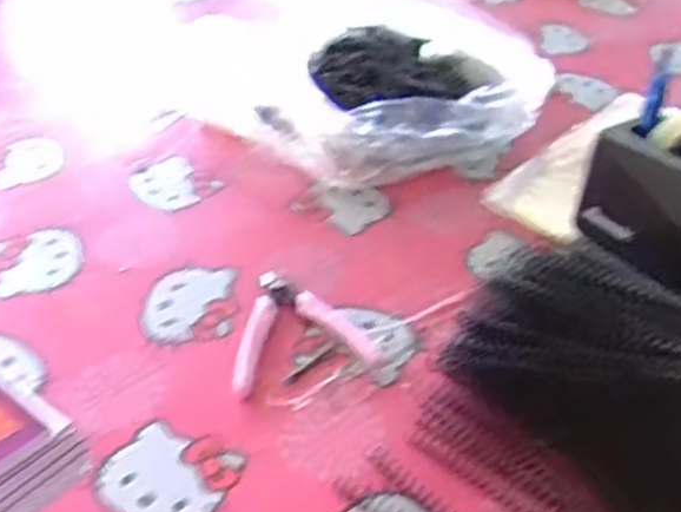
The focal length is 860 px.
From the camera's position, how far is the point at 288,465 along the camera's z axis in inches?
21.08

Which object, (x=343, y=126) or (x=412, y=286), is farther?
(x=343, y=126)

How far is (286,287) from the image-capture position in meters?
0.653

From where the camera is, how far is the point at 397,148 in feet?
2.465

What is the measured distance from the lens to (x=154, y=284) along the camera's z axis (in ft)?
2.171

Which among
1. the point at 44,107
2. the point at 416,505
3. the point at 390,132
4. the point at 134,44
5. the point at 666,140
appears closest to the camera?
the point at 416,505

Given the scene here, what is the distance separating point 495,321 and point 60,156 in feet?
1.547

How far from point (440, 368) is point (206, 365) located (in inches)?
6.26

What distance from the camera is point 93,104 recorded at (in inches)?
35.59

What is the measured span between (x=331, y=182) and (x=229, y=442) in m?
0.280

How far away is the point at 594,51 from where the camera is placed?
3.498ft

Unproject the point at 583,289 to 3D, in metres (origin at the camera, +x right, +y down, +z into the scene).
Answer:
(0.150, 0.021, 0.531)

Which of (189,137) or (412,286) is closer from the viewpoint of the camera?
(412,286)

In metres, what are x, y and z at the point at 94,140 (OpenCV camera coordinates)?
(-0.242, -0.113, 0.834)

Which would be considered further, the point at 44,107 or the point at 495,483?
the point at 44,107

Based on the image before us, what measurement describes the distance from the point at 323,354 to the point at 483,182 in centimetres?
25.1

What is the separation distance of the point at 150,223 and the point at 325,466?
28.5 cm

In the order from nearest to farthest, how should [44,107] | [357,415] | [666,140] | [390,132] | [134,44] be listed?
[357,415]
[666,140]
[390,132]
[44,107]
[134,44]

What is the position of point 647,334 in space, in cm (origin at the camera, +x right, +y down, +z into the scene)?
(18.0, 4.6, 50.9)

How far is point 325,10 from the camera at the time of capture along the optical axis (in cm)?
98.3

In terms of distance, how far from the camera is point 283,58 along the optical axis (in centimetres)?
88.3

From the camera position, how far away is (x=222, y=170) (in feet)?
2.551

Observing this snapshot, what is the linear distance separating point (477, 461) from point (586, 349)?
9.6 cm
